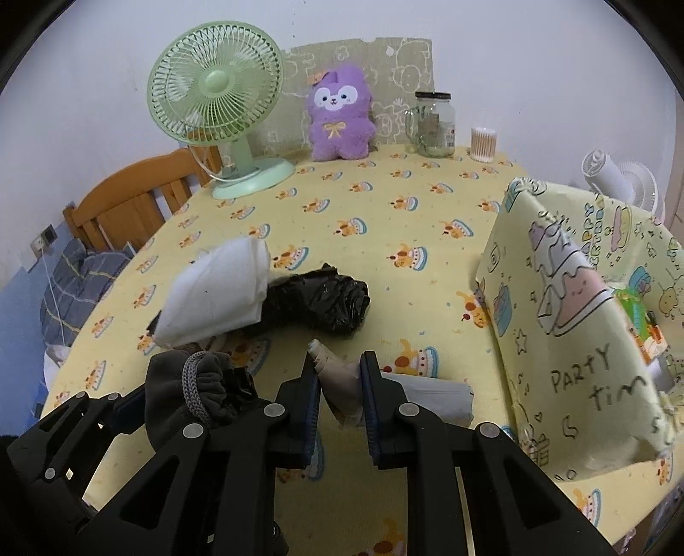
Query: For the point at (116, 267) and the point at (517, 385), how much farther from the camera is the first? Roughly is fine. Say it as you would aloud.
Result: fifty-six centimetres
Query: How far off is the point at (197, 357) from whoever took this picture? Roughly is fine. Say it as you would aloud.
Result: eleven centimetres
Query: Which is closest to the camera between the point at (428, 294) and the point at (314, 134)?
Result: the point at (428, 294)
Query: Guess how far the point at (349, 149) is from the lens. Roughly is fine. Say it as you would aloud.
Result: forty-seven centimetres
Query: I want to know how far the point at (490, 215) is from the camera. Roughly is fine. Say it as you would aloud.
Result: twenty-eight centimetres
